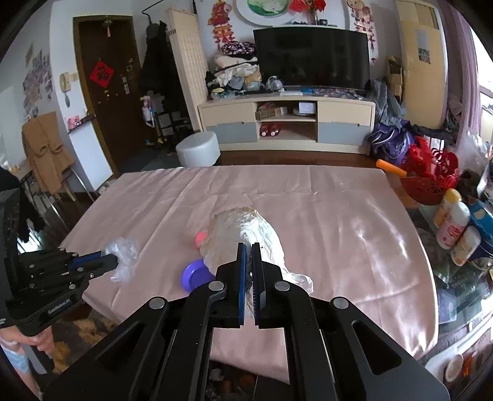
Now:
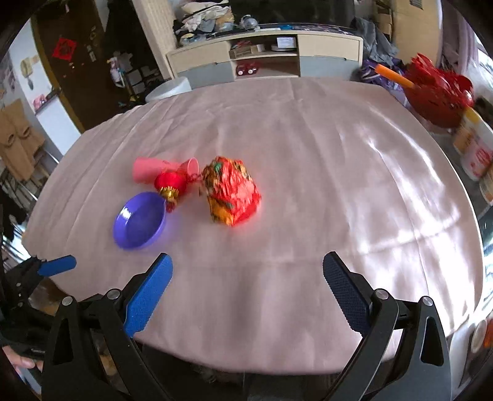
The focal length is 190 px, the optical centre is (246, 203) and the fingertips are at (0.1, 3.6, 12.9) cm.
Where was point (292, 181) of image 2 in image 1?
[303, 264]
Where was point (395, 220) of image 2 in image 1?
[363, 288]
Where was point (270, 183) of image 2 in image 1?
[290, 265]
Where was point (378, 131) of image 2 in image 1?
[368, 222]
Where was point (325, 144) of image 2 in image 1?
[327, 237]
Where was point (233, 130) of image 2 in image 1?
[267, 219]
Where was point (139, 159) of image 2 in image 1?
[191, 229]
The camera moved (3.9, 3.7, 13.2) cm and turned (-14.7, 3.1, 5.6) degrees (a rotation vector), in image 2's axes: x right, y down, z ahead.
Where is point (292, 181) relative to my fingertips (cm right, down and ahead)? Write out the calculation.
Match in image 1: (303, 264)
Lens distortion: too large to triangulate
Estimated depth ≈ 19.8 cm
Right of the camera ≈ 5.0 cm
Down from the camera ≈ -2.3 cm
From the fingertips = (right, down, depth) - fingertips = (5.0, -2.3, 19.8) - (0.1, 3.6, 12.9) = (4.9, -5.9, 6.9) cm
Between the fingers? no
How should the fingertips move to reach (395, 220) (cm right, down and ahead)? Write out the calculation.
Match in image 1: (363, 288)
Lens distortion: too large to triangulate
Estimated depth ≈ 14.7 cm
Right of the camera ≈ 15.0 cm
Down from the camera ≈ 1.8 cm
From the fingertips = (right, down, depth) - fingertips = (15.0, 1.8, 14.7) - (0.1, 3.6, 12.9) = (14.9, -1.8, 1.8) cm
Between the fingers? no
